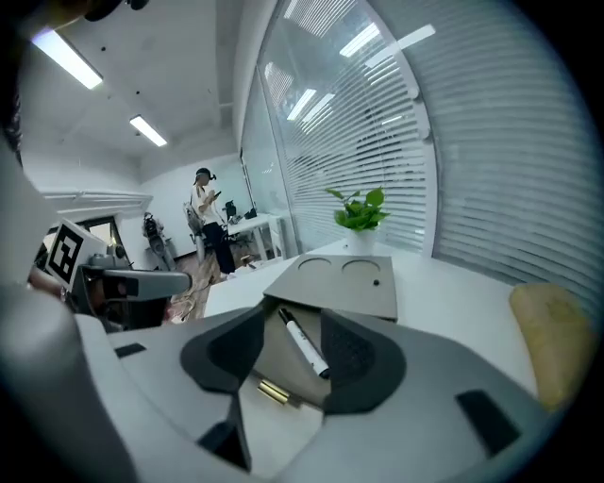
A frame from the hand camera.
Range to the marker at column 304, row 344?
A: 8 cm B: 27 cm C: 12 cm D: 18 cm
D
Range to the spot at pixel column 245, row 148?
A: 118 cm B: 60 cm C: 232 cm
C
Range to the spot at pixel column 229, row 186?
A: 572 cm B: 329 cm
B
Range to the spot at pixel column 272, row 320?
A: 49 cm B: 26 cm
B
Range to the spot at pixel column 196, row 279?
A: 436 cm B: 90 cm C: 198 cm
C
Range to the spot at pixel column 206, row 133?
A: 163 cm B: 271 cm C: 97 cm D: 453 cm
B
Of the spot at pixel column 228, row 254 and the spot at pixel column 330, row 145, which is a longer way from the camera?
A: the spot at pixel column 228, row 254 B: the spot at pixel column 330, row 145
A
